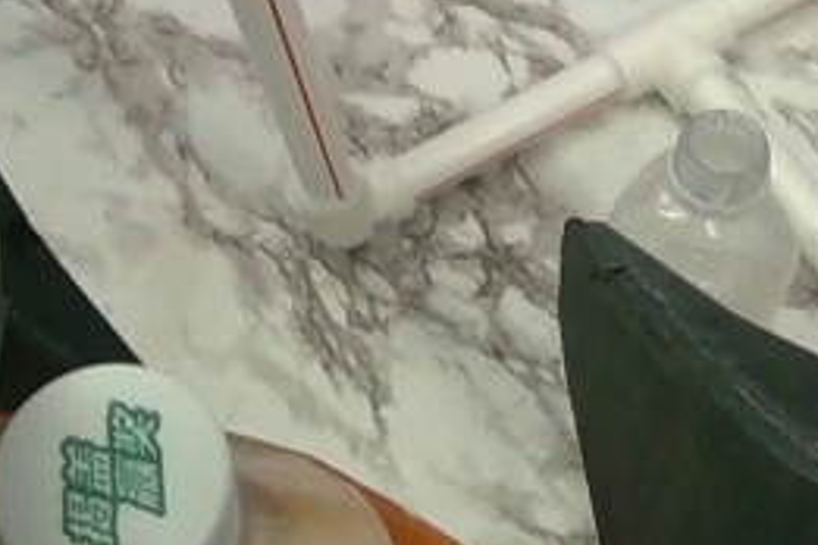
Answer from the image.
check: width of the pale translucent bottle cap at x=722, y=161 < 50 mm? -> Yep
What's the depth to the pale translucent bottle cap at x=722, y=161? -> Roughly 366 mm
